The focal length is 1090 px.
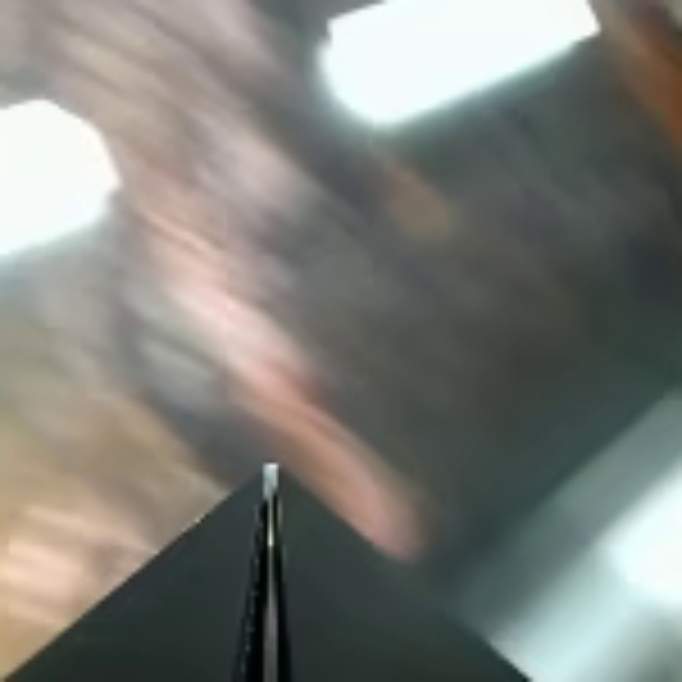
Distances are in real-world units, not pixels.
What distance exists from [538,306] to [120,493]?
0.262 meters

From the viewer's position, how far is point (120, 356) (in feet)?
1.394

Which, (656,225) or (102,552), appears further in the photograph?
(656,225)

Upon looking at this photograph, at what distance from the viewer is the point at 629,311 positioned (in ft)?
2.051

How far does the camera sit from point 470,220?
55.8 centimetres

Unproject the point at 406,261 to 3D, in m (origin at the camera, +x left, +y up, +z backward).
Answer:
(-0.031, 0.038, -0.528)

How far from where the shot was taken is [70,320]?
1.357 ft

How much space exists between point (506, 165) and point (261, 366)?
193 mm

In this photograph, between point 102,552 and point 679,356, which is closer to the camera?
point 102,552

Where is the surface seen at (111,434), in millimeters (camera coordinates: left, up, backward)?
(88, -36, -416)

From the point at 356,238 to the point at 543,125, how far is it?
0.493ft

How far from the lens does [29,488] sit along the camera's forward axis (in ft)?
1.294

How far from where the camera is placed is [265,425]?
46.2 centimetres

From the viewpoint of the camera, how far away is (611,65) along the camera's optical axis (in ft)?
2.092

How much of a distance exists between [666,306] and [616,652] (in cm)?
20.2

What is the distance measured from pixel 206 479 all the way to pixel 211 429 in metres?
0.021

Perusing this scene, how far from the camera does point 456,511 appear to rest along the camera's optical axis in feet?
1.720

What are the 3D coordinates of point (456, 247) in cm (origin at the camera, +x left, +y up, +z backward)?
(-5.7, 4.6, -55.0)

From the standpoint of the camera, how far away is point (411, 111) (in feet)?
1.767

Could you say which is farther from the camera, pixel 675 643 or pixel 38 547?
pixel 675 643

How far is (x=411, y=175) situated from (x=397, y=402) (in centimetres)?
11.2
